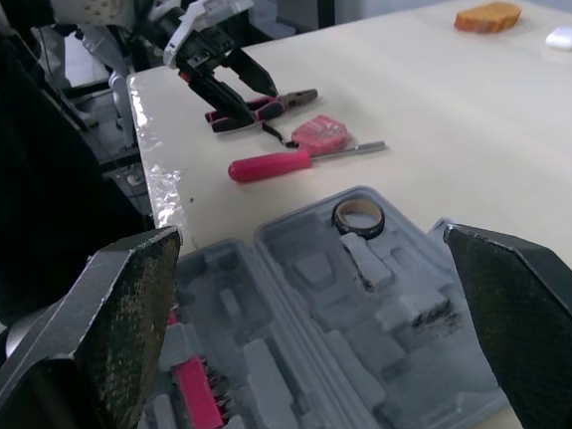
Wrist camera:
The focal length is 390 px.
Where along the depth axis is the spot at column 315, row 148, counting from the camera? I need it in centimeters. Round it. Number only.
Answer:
43
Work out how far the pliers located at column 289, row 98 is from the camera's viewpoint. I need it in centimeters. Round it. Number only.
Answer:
52
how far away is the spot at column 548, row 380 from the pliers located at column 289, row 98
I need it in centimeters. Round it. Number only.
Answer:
49
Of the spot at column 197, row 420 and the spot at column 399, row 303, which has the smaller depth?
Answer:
spot at column 197, row 420
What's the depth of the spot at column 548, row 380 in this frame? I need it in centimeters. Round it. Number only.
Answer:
6
